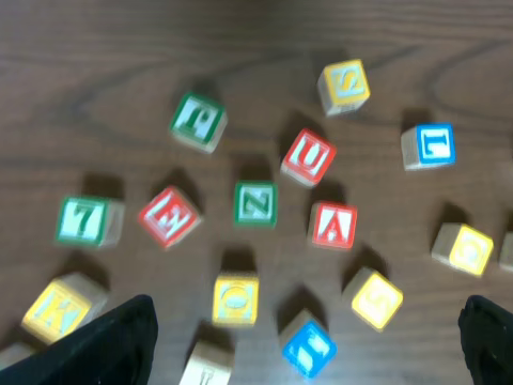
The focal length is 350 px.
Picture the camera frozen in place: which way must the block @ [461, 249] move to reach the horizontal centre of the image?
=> Left.
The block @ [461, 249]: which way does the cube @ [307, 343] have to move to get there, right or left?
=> Right.
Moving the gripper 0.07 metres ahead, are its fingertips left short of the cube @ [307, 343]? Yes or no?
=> Yes.
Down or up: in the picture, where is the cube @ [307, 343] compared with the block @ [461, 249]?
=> Down.
